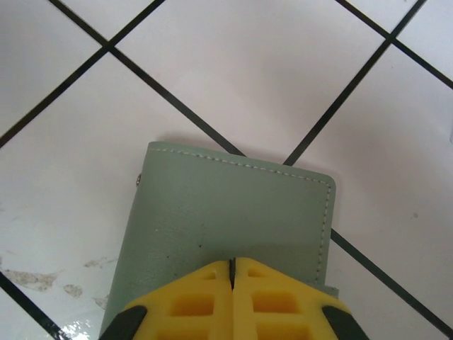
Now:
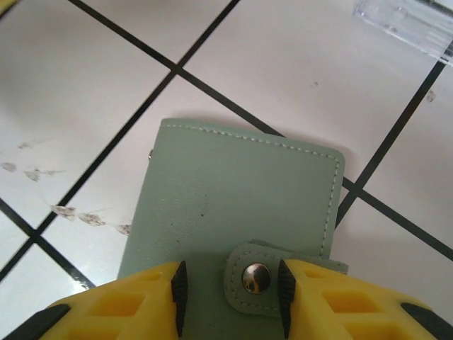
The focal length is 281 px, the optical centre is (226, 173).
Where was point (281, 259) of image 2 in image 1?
on the gripper
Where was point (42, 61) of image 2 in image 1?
[111, 155]
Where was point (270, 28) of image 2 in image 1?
[369, 146]
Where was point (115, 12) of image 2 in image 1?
[200, 103]
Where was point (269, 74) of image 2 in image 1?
[369, 200]
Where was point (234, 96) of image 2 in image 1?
[334, 222]
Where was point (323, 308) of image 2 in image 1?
on the gripper
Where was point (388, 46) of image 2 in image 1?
out of view
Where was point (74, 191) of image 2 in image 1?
hidden
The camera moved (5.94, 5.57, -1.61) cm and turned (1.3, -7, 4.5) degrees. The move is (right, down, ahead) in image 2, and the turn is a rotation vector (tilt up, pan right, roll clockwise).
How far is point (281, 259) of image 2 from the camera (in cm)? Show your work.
Match in image 1: it moves with the camera, so can't triangulate
Depth by eye: about 9.0 cm
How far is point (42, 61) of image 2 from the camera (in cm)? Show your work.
Match in image 1: (111, 155)
Lens distortion: small
Without the rotation = (111, 155) rotated by (-1.3, 7, -4.5) degrees = (149, 169)
Shift in y = 169 - 61 = 108 px
Pixels from centre = 169 - 173 = -4 px
Depth = (focal length * move down - pixels from centre * move ahead) / shift = (281 * 5.57 - (-4) * (-1.61)) / 108 = (1565.17 - 6.44) / 108 = 1558.73 / 108 = 14.4 cm
